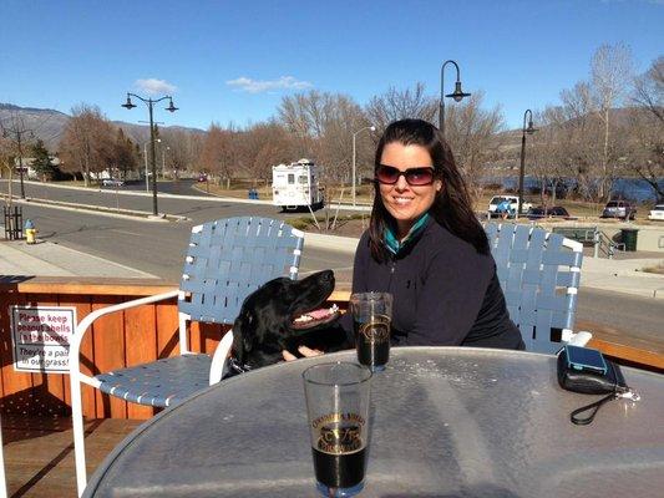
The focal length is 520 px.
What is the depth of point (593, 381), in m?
1.41
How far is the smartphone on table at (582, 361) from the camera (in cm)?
146.2
